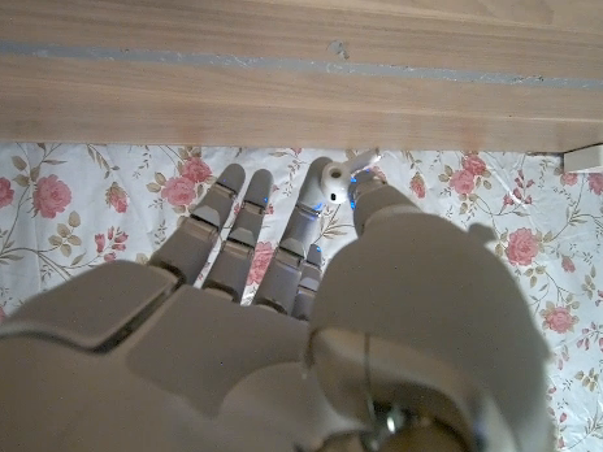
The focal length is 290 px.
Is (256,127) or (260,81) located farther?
(256,127)

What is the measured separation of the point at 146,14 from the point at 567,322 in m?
0.927

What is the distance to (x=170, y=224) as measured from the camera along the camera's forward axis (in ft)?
1.754

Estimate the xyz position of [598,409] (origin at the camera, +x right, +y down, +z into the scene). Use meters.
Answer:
(0.693, 0.399, 0.687)

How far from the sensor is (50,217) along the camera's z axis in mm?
476

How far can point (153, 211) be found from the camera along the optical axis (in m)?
0.528

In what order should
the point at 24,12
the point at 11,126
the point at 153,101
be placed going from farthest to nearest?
the point at 11,126, the point at 153,101, the point at 24,12

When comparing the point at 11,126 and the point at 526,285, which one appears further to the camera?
the point at 526,285

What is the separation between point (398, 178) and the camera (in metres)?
0.611

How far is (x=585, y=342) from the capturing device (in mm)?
685

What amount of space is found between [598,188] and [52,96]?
42.21 inches

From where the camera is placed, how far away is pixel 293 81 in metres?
0.324

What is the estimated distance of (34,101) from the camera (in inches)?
13.12

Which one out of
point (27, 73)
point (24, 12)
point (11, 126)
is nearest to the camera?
point (24, 12)

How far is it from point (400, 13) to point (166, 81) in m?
0.233

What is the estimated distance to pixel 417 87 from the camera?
35.5 centimetres

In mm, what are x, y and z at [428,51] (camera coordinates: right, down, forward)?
(120, -154, 288)

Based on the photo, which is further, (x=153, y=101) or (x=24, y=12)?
(x=153, y=101)

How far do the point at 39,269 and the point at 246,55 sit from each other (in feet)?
1.622

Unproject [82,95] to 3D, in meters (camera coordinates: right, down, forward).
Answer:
(-0.250, -0.137, 0.326)

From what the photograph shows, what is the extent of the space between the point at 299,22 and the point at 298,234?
18.0 centimetres

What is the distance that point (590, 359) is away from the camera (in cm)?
68.6

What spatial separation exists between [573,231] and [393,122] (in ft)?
1.864
